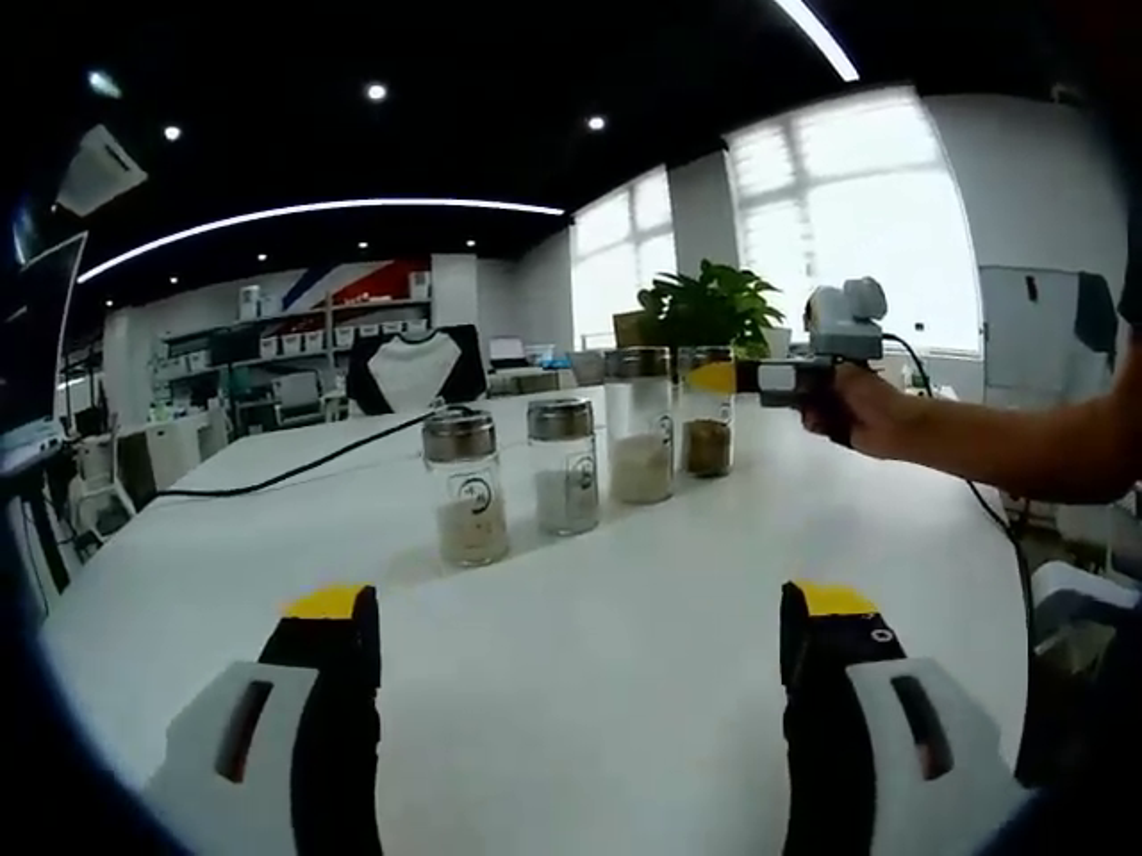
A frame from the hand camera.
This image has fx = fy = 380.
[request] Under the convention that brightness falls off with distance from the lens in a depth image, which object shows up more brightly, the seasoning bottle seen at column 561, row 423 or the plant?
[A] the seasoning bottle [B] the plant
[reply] A
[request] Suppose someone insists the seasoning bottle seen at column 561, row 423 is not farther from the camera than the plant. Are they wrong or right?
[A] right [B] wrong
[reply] A
